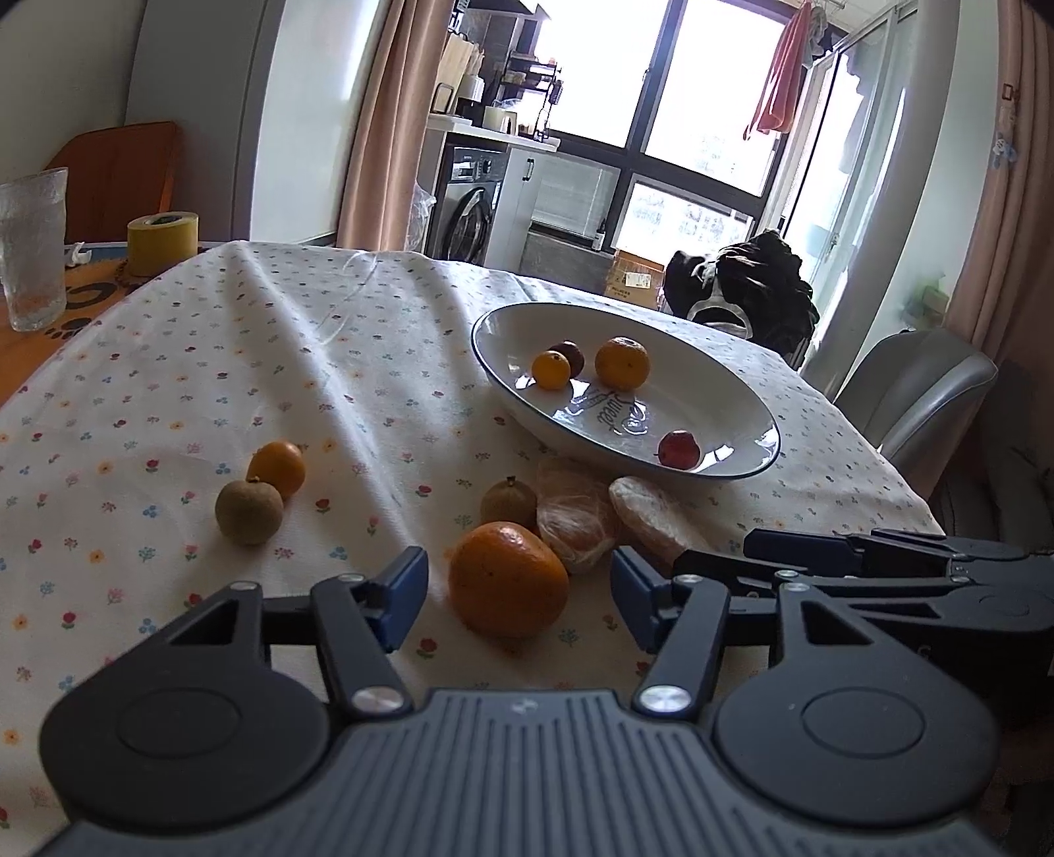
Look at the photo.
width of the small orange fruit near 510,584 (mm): 41
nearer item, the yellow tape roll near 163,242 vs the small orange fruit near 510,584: small orange fruit
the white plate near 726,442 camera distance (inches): 12.1
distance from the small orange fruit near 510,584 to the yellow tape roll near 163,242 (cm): 45.8
